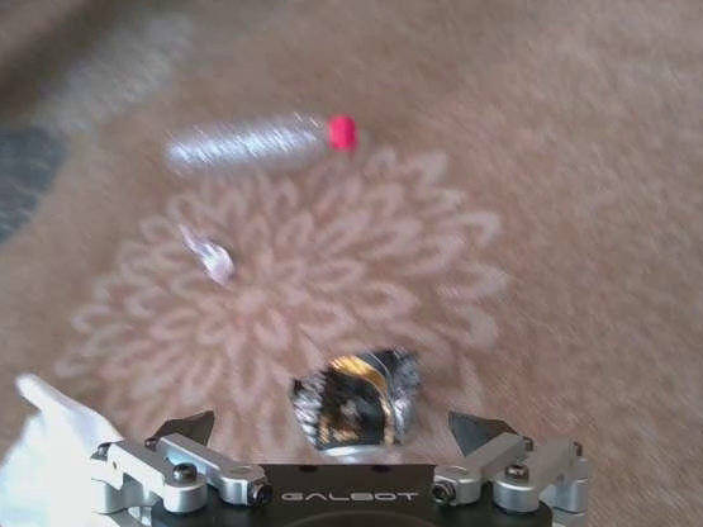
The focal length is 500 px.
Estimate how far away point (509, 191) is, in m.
0.427
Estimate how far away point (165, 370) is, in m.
0.465
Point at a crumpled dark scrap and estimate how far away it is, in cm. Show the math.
Position in the image: (359, 397)
Edge pixels: (295, 414), (417, 391)
Size in pixels = √((417 − 295)² + (414 − 391)²) = 124 px
Physical size ≈ 8.5 cm
Depth = focal length × physical size / size in pixels = 500 × 8.5 / 124 = 34.3 cm
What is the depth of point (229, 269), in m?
0.501
